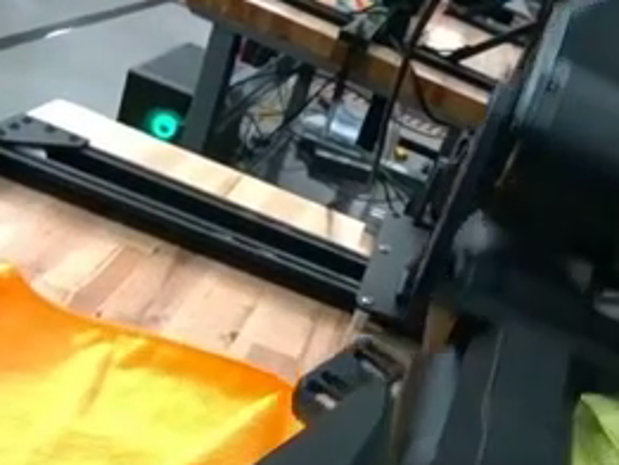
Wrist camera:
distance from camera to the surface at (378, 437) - 89 mm.
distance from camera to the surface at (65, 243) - 593 mm.
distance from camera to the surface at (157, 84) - 2035 mm.
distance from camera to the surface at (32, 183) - 647 mm.
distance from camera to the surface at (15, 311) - 506 mm.
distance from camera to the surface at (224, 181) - 756 mm.
